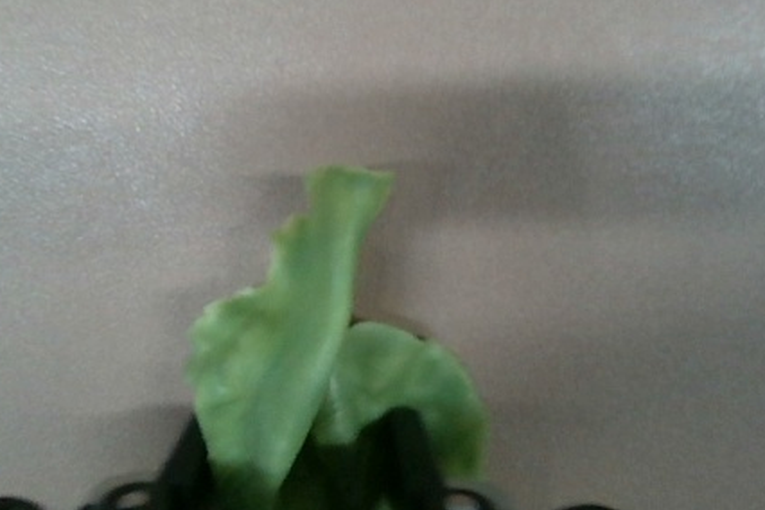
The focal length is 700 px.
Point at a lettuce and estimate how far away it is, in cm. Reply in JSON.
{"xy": [293, 381], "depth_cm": 12.5}
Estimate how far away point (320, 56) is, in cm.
14.7
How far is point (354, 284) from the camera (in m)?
0.150
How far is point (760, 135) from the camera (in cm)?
14.7
